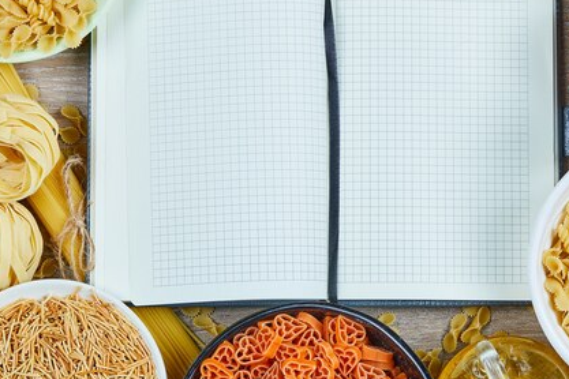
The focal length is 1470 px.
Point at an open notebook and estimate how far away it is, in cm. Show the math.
Position in the image: (324, 130)
Endpoints: (94, 150), (553, 109)
Size in the image = √((553 − 94)² + (150 − 109)²) = 461 px
True size ≈ 28.7 cm
Distance from the camera = focal length × true size / size in the image = 1470 × 28.7 / 461 = 91.5 cm
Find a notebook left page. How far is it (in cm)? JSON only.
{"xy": [224, 130], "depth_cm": 91.3}
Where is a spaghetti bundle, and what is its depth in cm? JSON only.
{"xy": [56, 184], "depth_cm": 91.5}
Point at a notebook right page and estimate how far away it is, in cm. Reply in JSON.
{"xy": [442, 126], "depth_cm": 91.7}
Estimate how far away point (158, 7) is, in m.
0.920
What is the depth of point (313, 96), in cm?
91.3
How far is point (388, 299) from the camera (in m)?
0.913
